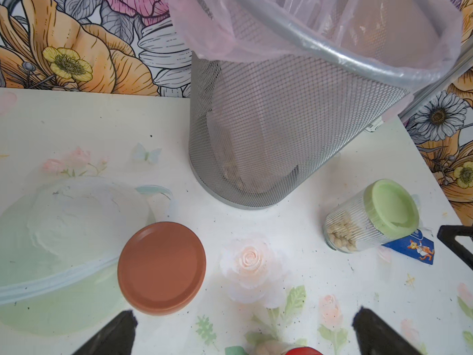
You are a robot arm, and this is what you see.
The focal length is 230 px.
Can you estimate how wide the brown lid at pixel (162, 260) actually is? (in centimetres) Looks like 7.8 cm.
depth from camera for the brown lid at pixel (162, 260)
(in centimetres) 21.8 cm or so.
